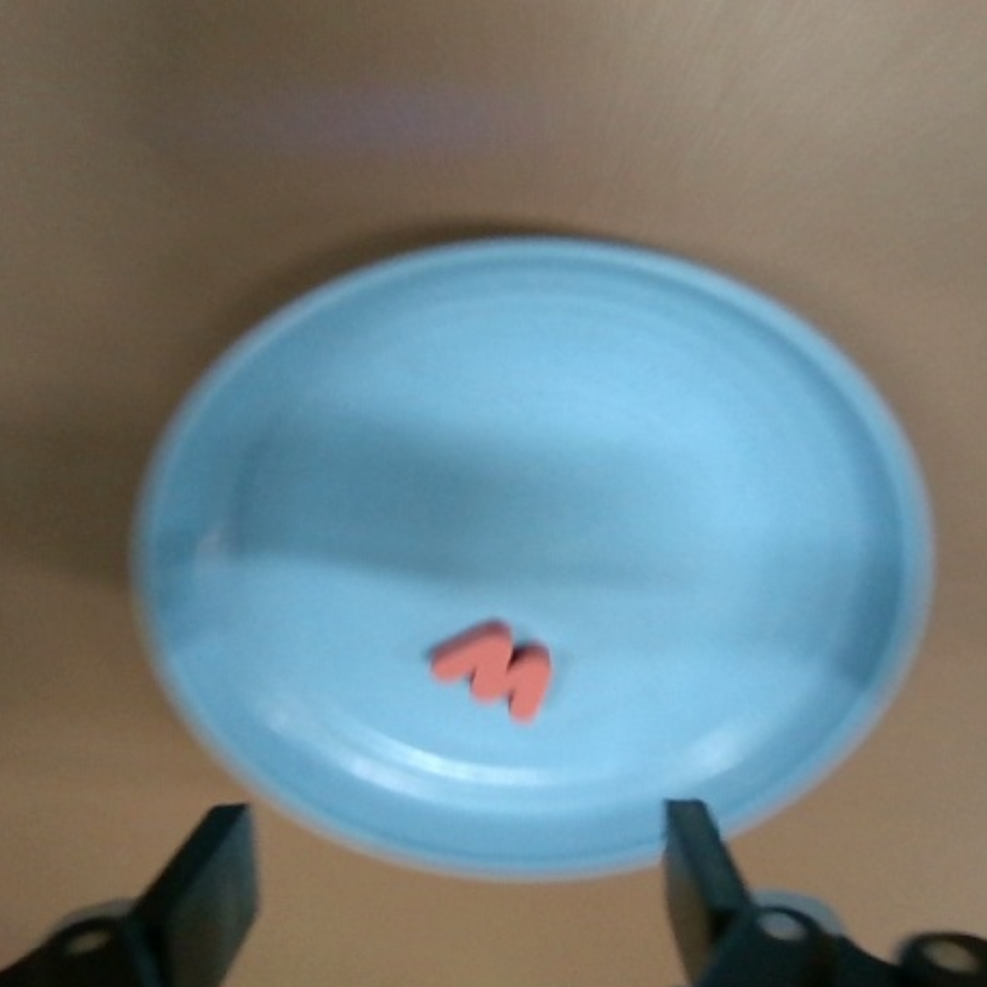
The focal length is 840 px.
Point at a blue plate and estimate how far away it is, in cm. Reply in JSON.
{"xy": [580, 442], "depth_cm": 21.1}
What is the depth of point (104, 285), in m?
0.195
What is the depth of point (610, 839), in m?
0.267
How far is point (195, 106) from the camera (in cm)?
17.6
